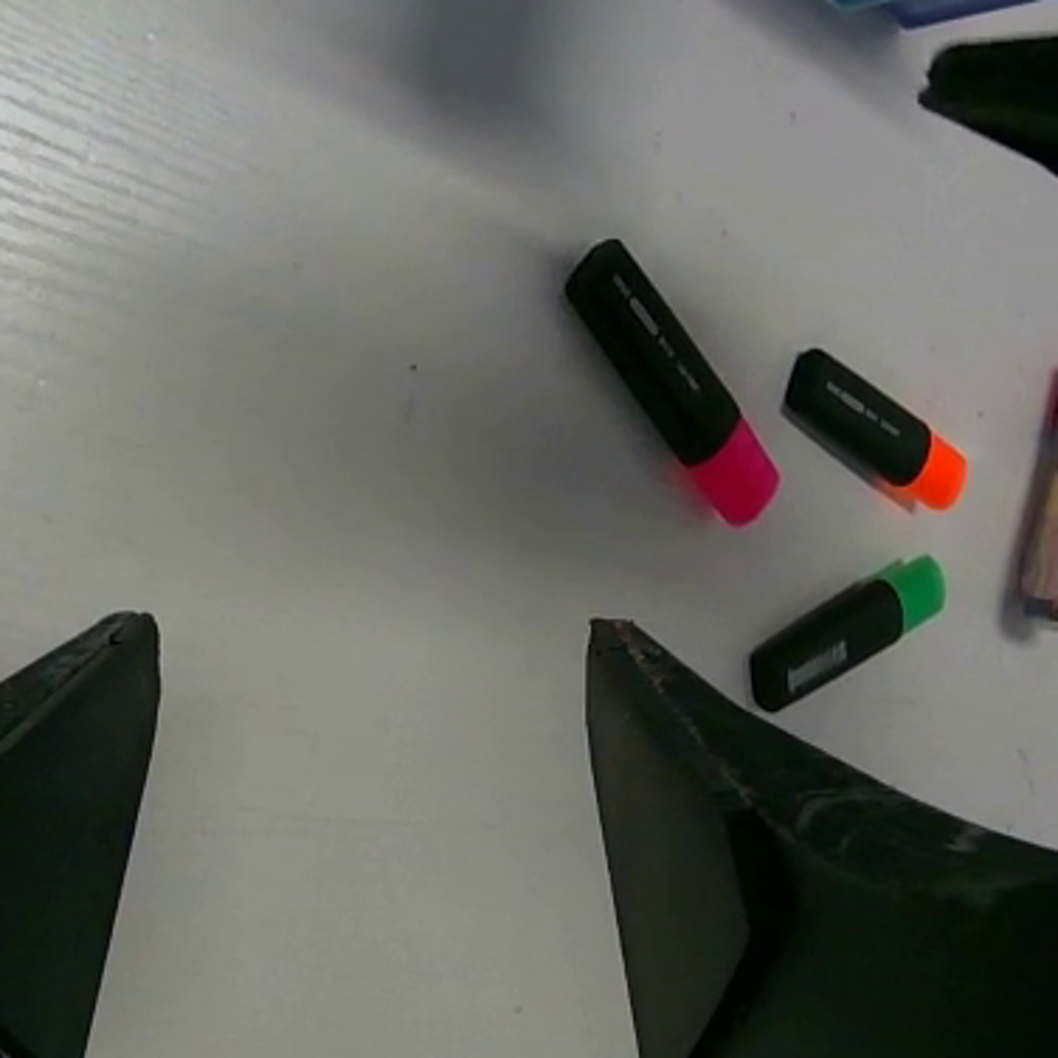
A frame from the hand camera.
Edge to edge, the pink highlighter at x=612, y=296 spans 23 millimetres.
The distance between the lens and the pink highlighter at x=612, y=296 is 315 millimetres.
